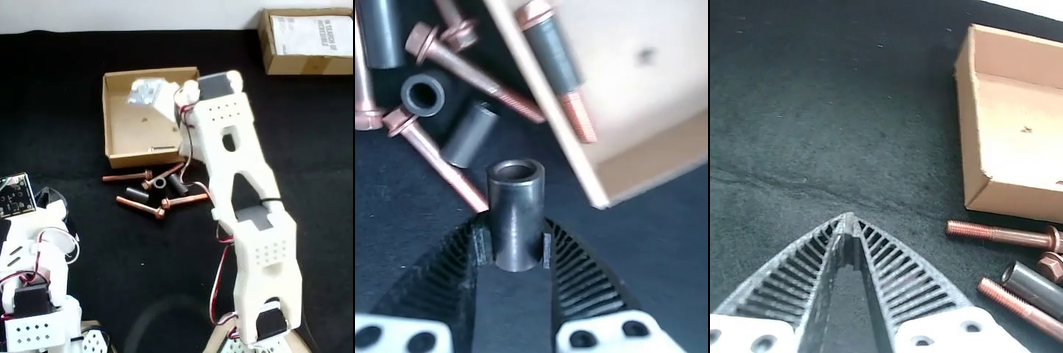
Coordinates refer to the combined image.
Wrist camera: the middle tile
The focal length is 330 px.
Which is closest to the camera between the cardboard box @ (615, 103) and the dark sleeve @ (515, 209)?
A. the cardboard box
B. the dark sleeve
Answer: B
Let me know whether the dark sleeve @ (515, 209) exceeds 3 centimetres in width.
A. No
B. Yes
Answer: A
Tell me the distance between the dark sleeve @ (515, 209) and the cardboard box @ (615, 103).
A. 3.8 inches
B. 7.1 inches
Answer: A
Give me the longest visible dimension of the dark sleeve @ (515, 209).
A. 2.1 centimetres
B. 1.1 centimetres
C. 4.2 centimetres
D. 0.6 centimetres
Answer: C
